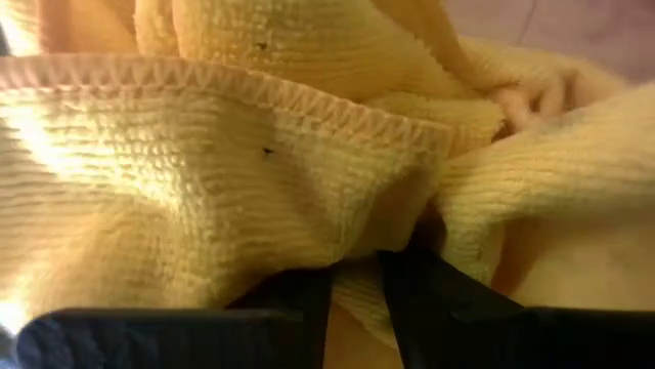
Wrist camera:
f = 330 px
Sideways move to line up with the yellow microfiber towel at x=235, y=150, please. A rough figure will do. Don't use digits. Answer: left: twenty-nine millimetres
How much do I need to move up or down, in my own frame, to center the gripper on the yellow microfiber towel? A rough figure will do. Don't use digits. Answer: up: thirty-nine millimetres
